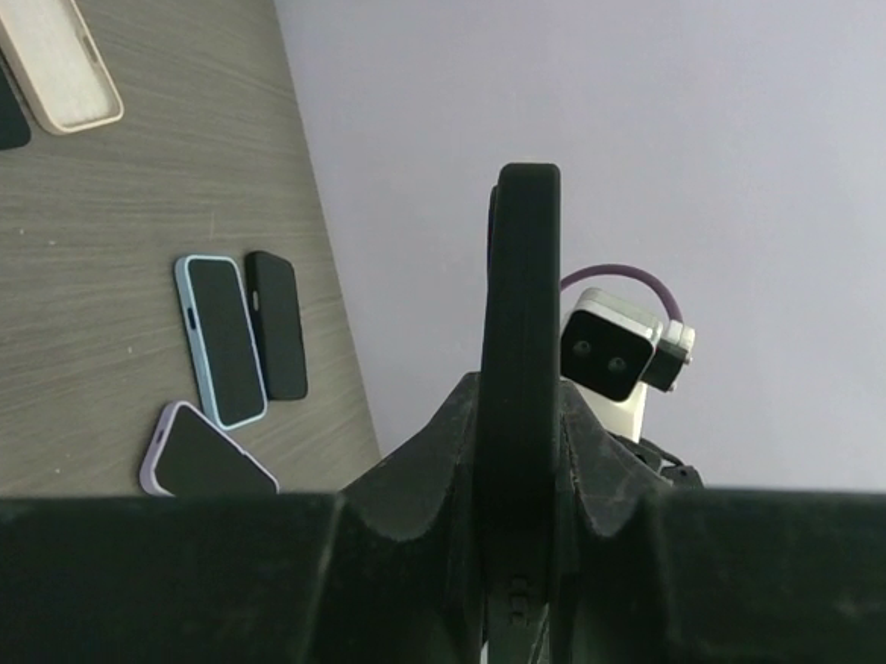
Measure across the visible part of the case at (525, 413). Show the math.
True span ~ 1.2 cm
Endpoints: (477, 412), (557, 414)
Span in the image = sqrt((557 - 477)**2 + (414 - 412)**2) = 80 px
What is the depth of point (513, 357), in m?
0.10
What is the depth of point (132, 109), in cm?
53.7
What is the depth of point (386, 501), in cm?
7.4
